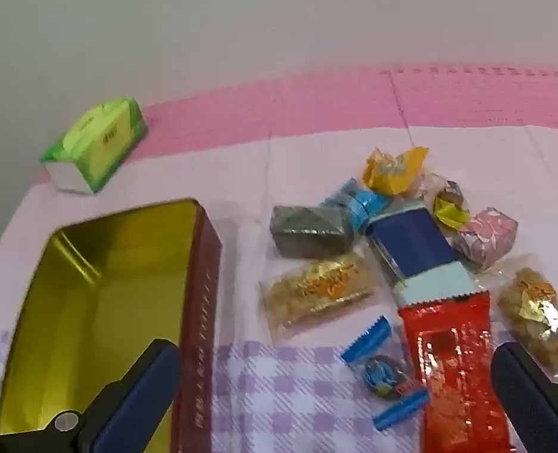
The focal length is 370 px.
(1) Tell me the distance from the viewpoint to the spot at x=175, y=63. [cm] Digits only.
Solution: 51.1
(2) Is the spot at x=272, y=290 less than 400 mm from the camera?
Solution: yep
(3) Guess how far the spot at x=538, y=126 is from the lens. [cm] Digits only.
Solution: 34.3
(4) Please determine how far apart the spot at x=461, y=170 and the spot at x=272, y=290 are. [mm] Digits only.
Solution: 213
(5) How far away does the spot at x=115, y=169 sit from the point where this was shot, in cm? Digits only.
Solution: 47.3
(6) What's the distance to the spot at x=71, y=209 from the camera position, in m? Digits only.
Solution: 0.441
